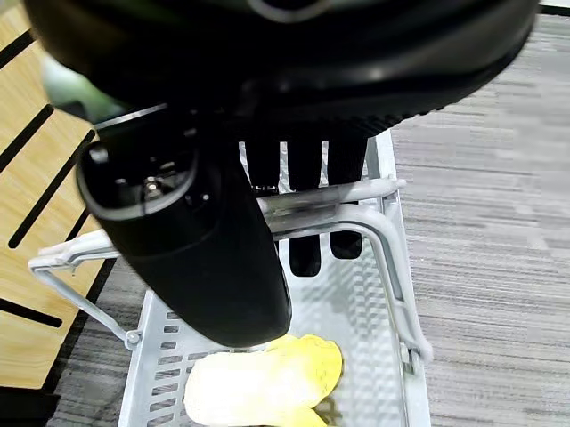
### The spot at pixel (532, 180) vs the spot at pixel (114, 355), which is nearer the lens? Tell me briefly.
It's the spot at pixel (114, 355).

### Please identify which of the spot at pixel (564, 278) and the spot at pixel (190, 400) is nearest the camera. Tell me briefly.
Pretty sure it's the spot at pixel (190, 400).

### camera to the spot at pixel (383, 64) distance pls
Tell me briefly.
I'd say 45 millimeters.

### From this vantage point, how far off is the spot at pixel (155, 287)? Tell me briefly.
The depth is 65 millimeters.

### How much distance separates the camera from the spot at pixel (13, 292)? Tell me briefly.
Roughly 426 millimeters from the viewpoint.

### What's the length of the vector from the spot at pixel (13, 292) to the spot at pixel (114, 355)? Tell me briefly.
I'd say 247 millimeters.

